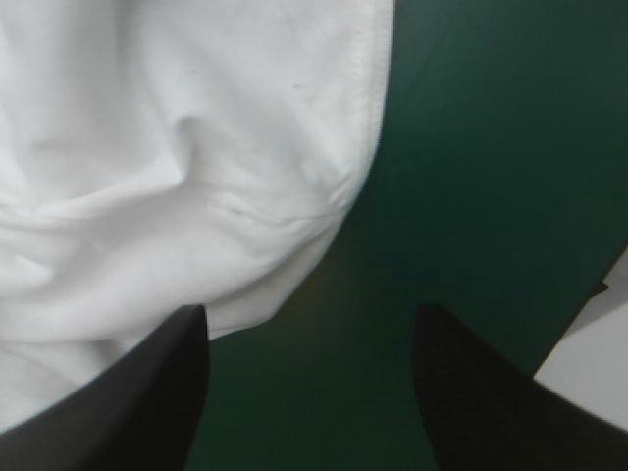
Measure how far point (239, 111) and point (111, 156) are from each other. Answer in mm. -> 47
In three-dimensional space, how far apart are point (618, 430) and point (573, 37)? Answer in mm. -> 126
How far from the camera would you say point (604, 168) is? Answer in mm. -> 168
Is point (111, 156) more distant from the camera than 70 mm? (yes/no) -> yes
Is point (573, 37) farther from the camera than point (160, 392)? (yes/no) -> yes
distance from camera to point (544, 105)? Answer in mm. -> 160
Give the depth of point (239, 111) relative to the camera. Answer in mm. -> 158
